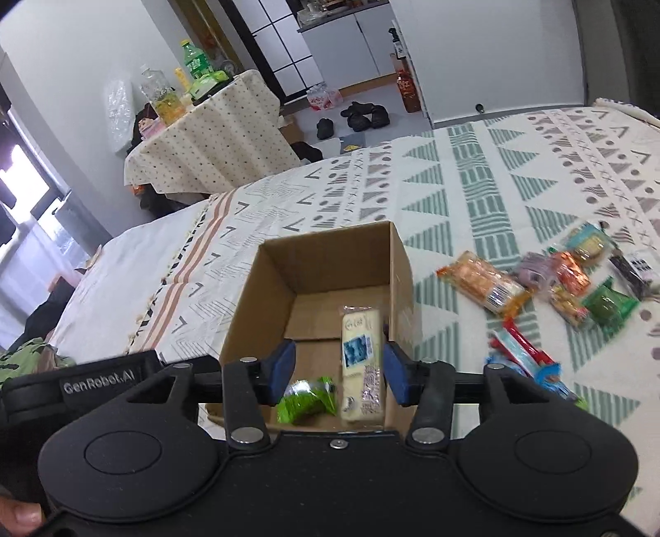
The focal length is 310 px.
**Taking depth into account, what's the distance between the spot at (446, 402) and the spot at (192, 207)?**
Close to 0.915 metres.

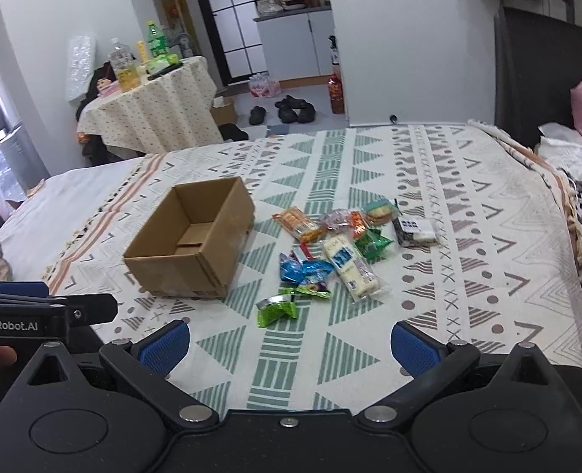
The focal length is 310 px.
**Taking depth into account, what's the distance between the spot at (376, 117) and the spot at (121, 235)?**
Close to 1.550 metres.

